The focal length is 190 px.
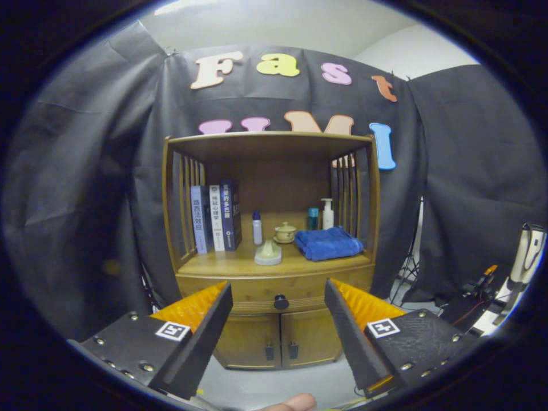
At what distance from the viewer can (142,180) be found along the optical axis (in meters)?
0.647

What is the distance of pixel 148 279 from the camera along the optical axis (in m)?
0.695

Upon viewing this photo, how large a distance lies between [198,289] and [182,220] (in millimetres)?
232

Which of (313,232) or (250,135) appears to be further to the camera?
(313,232)

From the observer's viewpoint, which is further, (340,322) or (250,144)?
(250,144)

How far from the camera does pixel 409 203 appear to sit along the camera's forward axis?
34.81 inches

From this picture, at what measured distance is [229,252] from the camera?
0.587 m

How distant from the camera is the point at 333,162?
0.774m

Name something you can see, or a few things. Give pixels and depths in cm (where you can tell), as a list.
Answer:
- square white fiducial marker (173,330): 6.1 cm
- textured mount plate (138,348)

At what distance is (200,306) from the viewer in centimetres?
9.9

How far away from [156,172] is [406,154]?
4.209ft

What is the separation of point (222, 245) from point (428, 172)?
1.245 m

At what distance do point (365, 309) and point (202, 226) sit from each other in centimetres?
56.0

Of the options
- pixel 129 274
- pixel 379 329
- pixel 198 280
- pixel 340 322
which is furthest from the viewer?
pixel 129 274

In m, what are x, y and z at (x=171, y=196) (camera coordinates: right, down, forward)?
(-0.260, -0.028, 0.426)

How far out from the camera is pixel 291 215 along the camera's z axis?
2.578 ft

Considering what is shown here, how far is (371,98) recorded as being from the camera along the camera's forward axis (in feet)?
2.680

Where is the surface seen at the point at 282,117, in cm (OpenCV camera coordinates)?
(3.7, -45.9, 76.7)
